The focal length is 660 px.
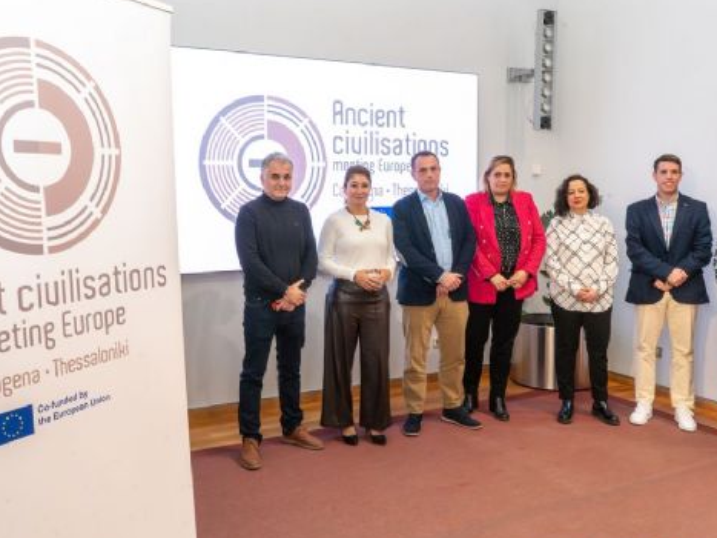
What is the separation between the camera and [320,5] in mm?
4277

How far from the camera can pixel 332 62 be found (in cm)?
431

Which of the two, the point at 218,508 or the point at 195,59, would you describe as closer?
the point at 218,508

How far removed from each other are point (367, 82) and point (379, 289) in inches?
63.1

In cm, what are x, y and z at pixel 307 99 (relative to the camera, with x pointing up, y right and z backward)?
(110, -33, -425)

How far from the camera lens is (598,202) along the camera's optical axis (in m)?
4.09

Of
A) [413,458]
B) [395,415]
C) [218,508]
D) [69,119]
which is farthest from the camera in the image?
[395,415]

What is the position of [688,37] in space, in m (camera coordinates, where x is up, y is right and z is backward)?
(1.51, 2.14, -4.43)

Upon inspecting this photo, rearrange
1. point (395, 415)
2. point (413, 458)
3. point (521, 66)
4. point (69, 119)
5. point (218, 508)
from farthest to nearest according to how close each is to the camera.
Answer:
1. point (521, 66)
2. point (395, 415)
3. point (413, 458)
4. point (218, 508)
5. point (69, 119)

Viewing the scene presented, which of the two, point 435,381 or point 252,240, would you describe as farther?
point 435,381

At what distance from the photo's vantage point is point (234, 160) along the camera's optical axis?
4011 mm

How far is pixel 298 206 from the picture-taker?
3475 millimetres

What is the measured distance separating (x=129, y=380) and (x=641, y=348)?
3359 millimetres

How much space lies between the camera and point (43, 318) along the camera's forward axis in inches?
56.0

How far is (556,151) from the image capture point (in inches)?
214

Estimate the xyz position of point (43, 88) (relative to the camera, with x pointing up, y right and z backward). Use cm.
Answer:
(39, -68, -139)

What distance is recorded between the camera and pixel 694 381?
449 centimetres

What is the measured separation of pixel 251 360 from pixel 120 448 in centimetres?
176

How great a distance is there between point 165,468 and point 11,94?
102cm

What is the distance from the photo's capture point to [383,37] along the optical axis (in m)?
4.54

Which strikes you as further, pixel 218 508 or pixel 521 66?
pixel 521 66

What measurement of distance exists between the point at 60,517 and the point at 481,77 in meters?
4.37

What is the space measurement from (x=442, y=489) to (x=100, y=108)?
2337mm
